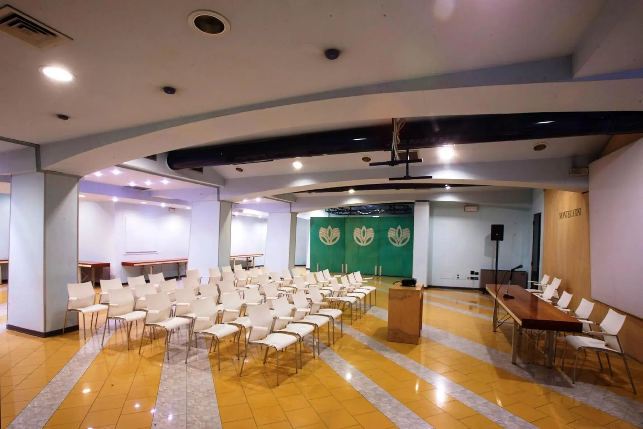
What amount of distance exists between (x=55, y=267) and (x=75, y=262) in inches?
15.4

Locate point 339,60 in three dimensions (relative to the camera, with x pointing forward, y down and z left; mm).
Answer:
(2561, -1231, -142)

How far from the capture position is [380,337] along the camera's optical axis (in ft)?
18.6

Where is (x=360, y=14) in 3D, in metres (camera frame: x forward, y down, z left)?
(2.04, -1.27, -0.25)

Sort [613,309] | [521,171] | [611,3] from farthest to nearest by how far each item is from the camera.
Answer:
1. [521,171]
2. [613,309]
3. [611,3]

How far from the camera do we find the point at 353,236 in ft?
48.4

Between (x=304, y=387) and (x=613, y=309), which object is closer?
(x=304, y=387)

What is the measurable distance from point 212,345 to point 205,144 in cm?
362

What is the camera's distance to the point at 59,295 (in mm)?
5480

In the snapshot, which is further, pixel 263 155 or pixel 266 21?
pixel 263 155

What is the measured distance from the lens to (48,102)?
3.47 meters

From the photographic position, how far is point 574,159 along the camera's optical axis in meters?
6.09

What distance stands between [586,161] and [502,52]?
5116 mm

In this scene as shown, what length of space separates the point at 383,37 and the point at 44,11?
219 centimetres

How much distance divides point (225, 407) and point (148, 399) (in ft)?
2.76

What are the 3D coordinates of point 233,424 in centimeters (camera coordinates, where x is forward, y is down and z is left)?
(298, 195, 82)

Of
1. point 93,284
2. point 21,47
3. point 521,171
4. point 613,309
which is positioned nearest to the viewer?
point 21,47

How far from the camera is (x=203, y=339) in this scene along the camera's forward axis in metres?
5.41

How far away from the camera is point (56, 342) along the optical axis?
502 centimetres

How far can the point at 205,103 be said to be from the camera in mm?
3385

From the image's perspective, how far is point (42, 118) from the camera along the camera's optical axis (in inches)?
157

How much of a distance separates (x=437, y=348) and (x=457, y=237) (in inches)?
283

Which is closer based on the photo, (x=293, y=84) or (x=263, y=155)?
(x=293, y=84)
